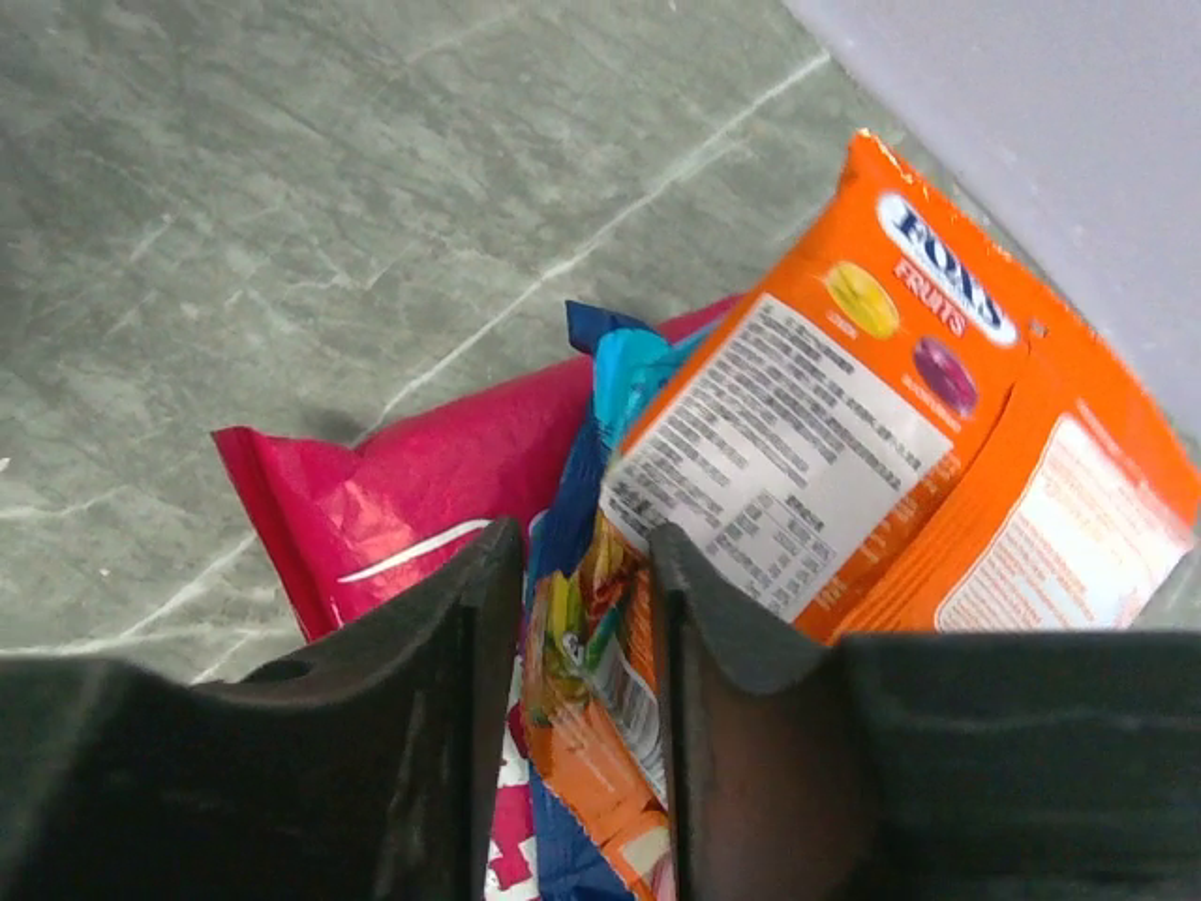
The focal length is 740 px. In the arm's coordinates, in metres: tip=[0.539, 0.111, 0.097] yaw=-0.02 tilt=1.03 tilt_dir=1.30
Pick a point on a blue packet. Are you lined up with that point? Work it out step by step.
Blue packet: pixel (608, 376)
Going straight down, the gripper lands at: (599, 528)
Gap right in the picture ~ 0.002 m
Gap up in the picture ~ 0.031 m
Picture right, in the arm's axes = (cos(yaw), sin(yaw)) = (cos(-0.02), sin(-0.02)) = (1.000, -0.020)
Picture up, in the arm's axes = (-sin(yaw), cos(yaw)) = (0.020, 1.000)
Move = gap right * picture right + gap up * picture up = 0.002 * (1.000, -0.020) + 0.031 * (0.020, 1.000) = (0.003, 0.031) m
Goal = tip + move = (0.539, 0.111) + (0.003, 0.031) = (0.542, 0.142) m
Length of the move = sqrt(0.003**2 + 0.031**2) = 0.031 m
Lined up (within 0.02 m)? 0.031 >= 0.02, so no
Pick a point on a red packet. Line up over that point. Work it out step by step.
Red packet: pixel (404, 488)
Going straight down, the gripper lands at: (599, 528)
Gap right in the picture ~ -0.034 m
Gap up in the picture ~ 0.008 m
Picture right, in the arm's axes = (cos(yaw), sin(yaw)) = (cos(-0.02), sin(-0.02)) = (1.000, -0.020)
Picture up, in the arm's axes = (-sin(yaw), cos(yaw)) = (0.020, 1.000)
Move = gap right * picture right + gap up * picture up = -0.034 * (1.000, -0.020) + 0.008 * (0.020, 1.000) = (-0.034, 0.009) m
Goal = tip + move = (0.539, 0.111) + (-0.034, 0.009) = (0.505, 0.120) m
Length of the move = sqrt((-0.034)**2 + 0.009**2) = 0.035 m
Lined up before the move (within 0.02 m)? 0.035 >= 0.02, so no
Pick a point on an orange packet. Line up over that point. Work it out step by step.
Orange packet: pixel (903, 430)
Going straight down, the gripper lands at: (599, 528)
Gap right in the picture ~ 0.053 m
Gap up in the picture ~ 0.020 m
Picture right, in the arm's axes = (cos(yaw), sin(yaw)) = (cos(-0.02), sin(-0.02)) = (1.000, -0.020)
Picture up, in the arm's axes = (-sin(yaw), cos(yaw)) = (0.020, 1.000)
Move = gap right * picture right + gap up * picture up = 0.053 * (1.000, -0.020) + 0.020 * (0.020, 1.000) = (0.053, 0.019) m
Goal = tip + move = (0.539, 0.111) + (0.053, 0.019) = (0.592, 0.130) m
Length of the move = sqrt(0.053**2 + 0.019**2) = 0.056 m
Lined up before the move (within 0.02 m)? 0.056 >= 0.02, so no
